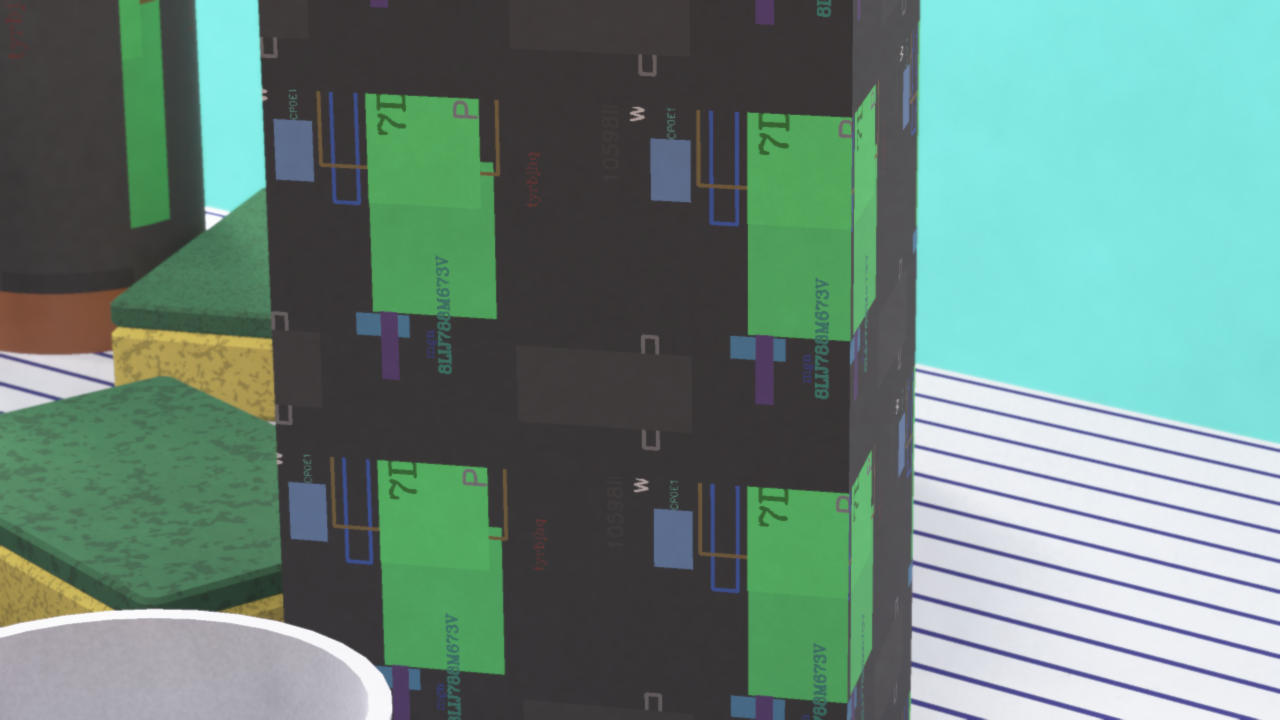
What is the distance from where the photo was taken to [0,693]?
524mm

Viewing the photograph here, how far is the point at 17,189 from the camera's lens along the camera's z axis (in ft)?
2.915

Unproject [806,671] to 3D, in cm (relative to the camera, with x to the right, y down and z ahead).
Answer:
(2.7, 5.1, 62.1)

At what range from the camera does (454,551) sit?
2.062 ft

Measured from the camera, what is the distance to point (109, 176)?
89.0 centimetres

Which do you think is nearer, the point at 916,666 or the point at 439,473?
the point at 439,473

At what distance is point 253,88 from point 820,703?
2.434 ft

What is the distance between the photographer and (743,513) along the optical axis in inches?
24.19

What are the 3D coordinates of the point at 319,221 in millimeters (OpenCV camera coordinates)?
(-52, -22, 616)

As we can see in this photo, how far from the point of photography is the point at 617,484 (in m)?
0.618

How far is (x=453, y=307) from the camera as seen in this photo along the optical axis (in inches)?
24.21

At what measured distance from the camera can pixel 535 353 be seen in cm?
61.4

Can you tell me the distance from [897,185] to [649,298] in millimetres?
55

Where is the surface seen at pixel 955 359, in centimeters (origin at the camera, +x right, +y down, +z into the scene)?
(9.7, 0.0, 117.6)

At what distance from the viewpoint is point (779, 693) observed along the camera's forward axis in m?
0.623

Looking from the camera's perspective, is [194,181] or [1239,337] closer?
[194,181]

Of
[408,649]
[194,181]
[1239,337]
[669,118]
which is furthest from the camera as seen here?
[1239,337]

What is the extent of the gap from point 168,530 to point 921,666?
14.4 centimetres

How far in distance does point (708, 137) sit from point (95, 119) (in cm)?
32.0

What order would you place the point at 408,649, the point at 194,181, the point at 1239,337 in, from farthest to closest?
the point at 1239,337 > the point at 194,181 > the point at 408,649

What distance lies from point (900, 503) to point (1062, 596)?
9.8 centimetres

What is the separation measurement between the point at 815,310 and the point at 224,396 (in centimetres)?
28.0

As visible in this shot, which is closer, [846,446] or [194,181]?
[846,446]
